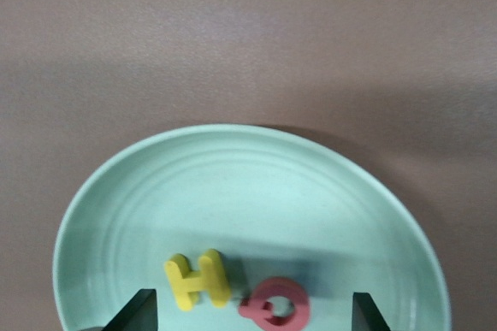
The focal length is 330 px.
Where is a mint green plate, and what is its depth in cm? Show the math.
Location: (267, 197)
Edges: (55, 254), (434, 254)
Apparent size = 434 - 55 = 379 px
True size ≈ 18.2 cm
Depth = focal length × true size / apparent size = 330 × 18.2 / 379 = 15.8 cm
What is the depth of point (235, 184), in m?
0.168
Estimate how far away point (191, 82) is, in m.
0.162
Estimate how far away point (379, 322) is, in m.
0.122
